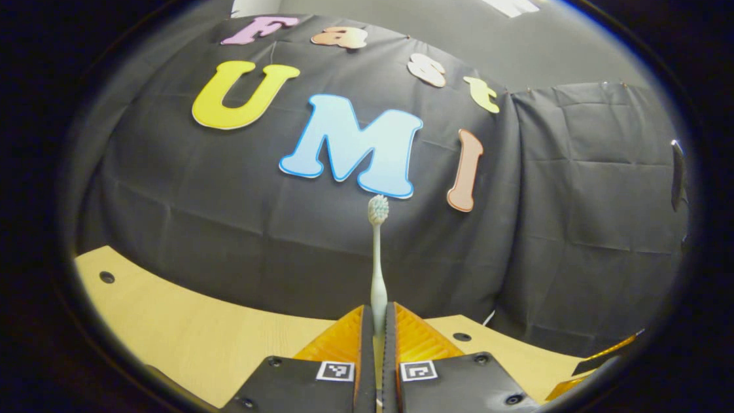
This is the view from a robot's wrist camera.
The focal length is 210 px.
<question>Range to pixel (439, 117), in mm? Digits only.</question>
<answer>743</answer>
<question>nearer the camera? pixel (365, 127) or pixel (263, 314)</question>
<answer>pixel (263, 314)</answer>
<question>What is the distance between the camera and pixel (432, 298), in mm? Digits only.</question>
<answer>676</answer>
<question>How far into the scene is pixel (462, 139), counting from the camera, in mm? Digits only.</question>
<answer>763</answer>
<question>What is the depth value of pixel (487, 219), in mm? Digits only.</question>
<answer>767</answer>
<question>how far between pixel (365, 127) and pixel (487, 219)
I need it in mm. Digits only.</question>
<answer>632</answer>
